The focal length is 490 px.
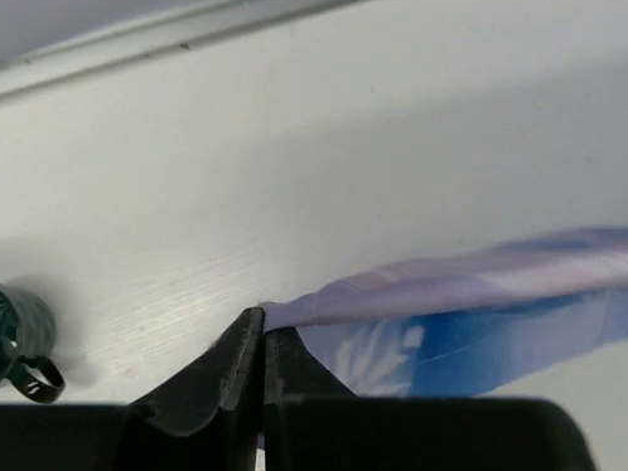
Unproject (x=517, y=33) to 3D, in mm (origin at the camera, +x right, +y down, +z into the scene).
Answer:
(218, -216, 550)

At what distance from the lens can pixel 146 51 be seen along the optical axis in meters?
0.49

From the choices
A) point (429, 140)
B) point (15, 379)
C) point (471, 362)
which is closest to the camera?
point (15, 379)

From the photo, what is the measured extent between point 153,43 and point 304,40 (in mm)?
153

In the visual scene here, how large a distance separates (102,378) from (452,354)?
1.064 feet

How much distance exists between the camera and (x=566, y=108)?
21.28 inches

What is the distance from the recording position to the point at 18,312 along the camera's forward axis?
347 mm

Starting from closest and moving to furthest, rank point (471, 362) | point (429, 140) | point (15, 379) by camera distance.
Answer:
point (15, 379)
point (471, 362)
point (429, 140)

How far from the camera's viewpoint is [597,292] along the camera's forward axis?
507mm

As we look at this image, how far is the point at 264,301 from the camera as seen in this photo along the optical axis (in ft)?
1.50

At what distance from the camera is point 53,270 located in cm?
43.4

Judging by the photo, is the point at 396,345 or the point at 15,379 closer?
the point at 15,379

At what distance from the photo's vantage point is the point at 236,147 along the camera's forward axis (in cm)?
48.2

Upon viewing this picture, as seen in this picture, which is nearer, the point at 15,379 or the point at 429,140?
the point at 15,379

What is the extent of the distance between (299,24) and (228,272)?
26.7 centimetres

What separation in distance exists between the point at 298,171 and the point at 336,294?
12.4 cm

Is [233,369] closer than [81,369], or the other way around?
[233,369]

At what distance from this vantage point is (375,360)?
456 millimetres

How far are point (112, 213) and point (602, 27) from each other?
55.8 cm

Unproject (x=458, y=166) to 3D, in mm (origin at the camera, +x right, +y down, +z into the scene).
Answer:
(145, -69, 510)

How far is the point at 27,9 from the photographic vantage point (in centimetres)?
40.4

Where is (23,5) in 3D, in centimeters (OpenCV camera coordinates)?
(-23.8, -18.9, 39.7)

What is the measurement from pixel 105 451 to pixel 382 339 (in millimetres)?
446
